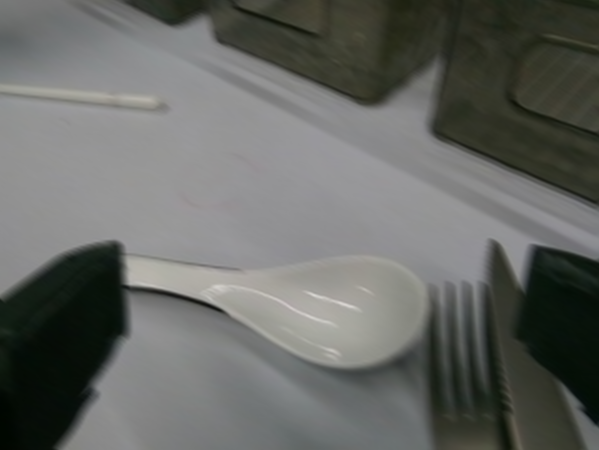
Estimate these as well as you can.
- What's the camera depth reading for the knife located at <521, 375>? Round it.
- 13 cm.
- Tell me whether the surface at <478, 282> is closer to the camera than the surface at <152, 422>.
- No.
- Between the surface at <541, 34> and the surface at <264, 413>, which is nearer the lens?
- The surface at <264, 413>.
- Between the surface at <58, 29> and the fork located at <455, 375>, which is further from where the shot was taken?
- The surface at <58, 29>.
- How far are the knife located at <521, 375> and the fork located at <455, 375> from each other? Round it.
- 2 cm.
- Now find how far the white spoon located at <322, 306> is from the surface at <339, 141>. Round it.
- 10 cm.
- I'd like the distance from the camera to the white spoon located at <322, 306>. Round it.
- 15 cm.
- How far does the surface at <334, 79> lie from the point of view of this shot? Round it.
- 24 cm.
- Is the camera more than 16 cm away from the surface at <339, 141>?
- Yes.
